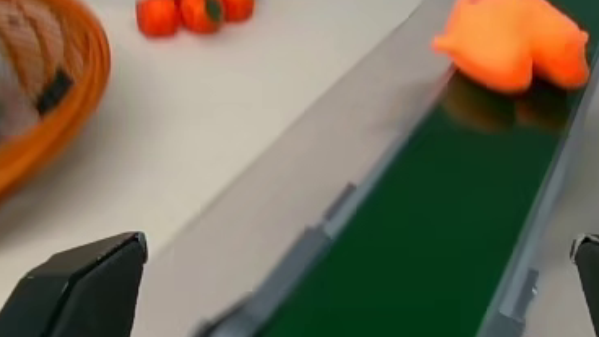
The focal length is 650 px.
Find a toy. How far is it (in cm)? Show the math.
Location: (505, 35)
Endpoints: (452, 7), (585, 83)
Size in pixels = √((585 − 452)² + (83 − 7)²) = 153 px
Real size ≈ 9.6 cm
Depth = focal length × real size ÷ size in pixels = 650 × 9.6 ÷ 153 = 40.8 cm
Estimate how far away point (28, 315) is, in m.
0.07
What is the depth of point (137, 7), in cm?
55.9
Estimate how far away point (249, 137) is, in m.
0.47
